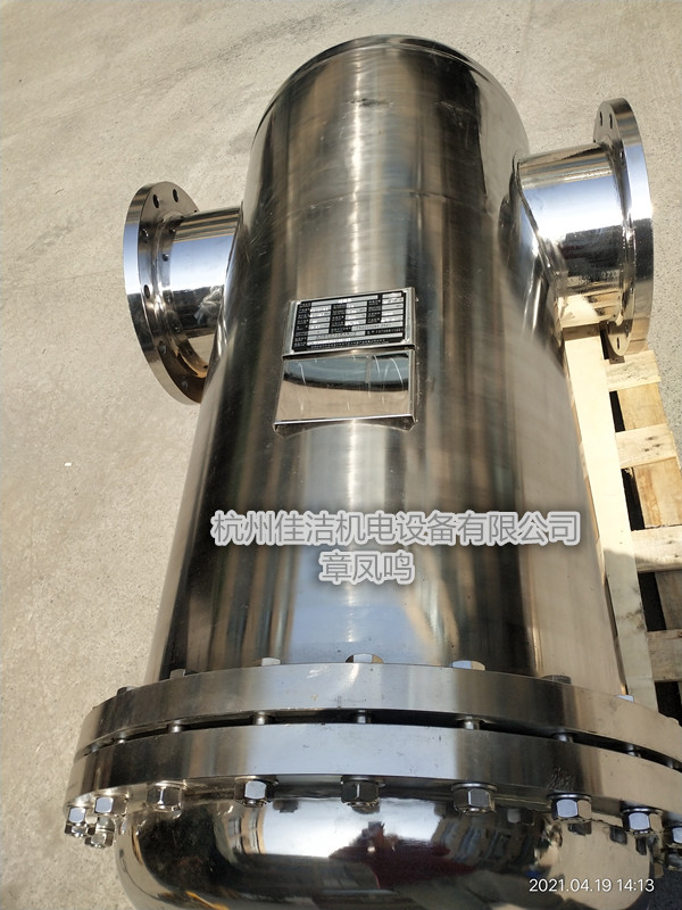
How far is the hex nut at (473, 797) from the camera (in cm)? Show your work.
Edges: (453, 798), (494, 798)
Real span ≈ 3.5 cm
Apparent span = 494 - 453 = 41 px
Focal length ≈ 790 px
Distance = focal length · real span / apparent span = 790 · 3.5 / 41 = 67.4 cm
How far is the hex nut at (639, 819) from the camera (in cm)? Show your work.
Edges: (622, 821), (661, 821)
Real span ≈ 3.5 cm
Apparent span = 661 - 622 = 39 px
Distance = focal length · real span / apparent span = 790 · 3.5 / 39 = 70.9 cm
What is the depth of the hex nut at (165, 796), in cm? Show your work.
Edges: (146, 797), (183, 797)
Real span ≈ 3.3 cm
Apparent span = 183 - 146 = 37 px
Distance = focal length · real span / apparent span = 790 · 3.3 / 37 = 70.5 cm
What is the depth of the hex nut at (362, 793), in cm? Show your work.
Edges: (340, 794), (379, 794)
Real span ≈ 3.2 cm
Apparent span = 379 - 340 = 39 px
Distance = focal length · real span / apparent span = 790 · 3.2 / 39 = 64.8 cm
